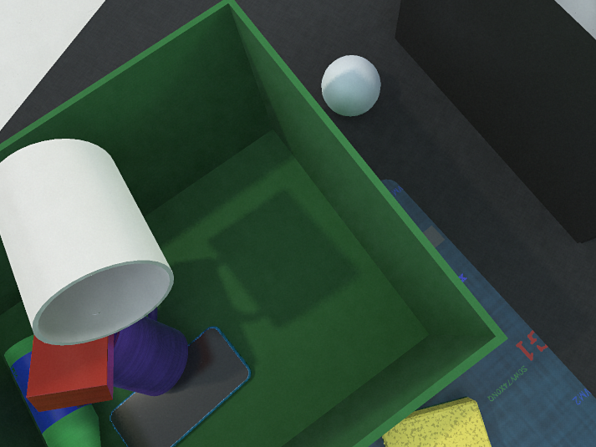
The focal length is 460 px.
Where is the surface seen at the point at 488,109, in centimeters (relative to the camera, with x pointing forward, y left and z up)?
(47.7, -20.0, 12.0)

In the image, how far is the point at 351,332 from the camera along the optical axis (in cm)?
48.4

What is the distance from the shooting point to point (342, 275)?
0.499 metres

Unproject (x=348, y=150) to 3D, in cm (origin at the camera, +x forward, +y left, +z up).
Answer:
(30.1, -3.3, 4.8)

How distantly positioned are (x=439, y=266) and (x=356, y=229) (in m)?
0.190

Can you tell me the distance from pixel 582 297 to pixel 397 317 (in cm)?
19.2

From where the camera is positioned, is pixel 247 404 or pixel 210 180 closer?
pixel 247 404

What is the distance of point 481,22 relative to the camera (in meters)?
0.404

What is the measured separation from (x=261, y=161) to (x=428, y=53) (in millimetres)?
227

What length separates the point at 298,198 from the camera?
523mm

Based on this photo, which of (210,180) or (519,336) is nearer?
(519,336)

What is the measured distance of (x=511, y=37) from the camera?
0.382m

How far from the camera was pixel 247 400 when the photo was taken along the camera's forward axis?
1.572 ft

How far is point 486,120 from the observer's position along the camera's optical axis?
49.5cm

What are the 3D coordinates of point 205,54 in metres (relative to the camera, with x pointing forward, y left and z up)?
(0.368, 0.074, 0.135)

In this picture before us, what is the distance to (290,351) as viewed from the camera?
48.6 centimetres

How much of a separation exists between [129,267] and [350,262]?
23.7cm

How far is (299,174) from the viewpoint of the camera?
53.0cm

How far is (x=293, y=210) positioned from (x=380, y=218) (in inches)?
7.67

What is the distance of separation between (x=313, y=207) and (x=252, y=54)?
19.6cm
